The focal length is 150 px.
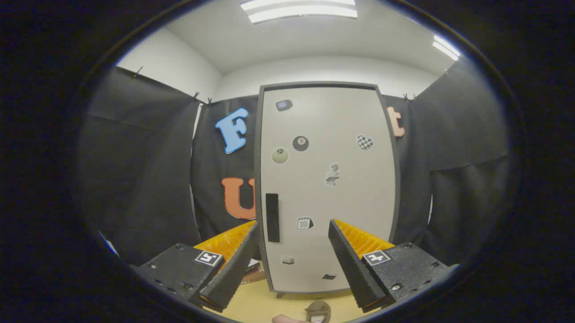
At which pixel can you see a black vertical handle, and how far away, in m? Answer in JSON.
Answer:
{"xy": [272, 217], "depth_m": 0.370}

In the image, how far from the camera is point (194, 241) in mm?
819

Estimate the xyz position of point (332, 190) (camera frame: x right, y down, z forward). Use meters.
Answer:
(0.119, 0.088, 0.360)

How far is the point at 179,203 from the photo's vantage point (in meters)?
0.811

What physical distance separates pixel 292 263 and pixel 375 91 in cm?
71.0

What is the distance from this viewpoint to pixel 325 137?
0.384 metres

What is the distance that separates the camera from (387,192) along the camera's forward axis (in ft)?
1.081

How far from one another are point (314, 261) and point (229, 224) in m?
0.775

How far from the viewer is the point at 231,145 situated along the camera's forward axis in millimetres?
1044

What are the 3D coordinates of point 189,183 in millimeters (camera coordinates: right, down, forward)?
(-793, 203, 966)

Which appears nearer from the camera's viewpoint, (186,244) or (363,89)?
(363,89)

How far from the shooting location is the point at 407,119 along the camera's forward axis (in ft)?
2.657

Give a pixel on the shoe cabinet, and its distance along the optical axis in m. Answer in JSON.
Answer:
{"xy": [326, 188], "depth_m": 0.363}

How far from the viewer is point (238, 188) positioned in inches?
37.57

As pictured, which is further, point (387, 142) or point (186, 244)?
point (186, 244)

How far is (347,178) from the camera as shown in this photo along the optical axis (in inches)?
14.09

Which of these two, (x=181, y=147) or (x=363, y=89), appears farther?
(x=181, y=147)

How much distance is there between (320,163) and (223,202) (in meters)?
0.870

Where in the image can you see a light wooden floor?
[255,301]

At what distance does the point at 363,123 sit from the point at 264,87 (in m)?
0.355
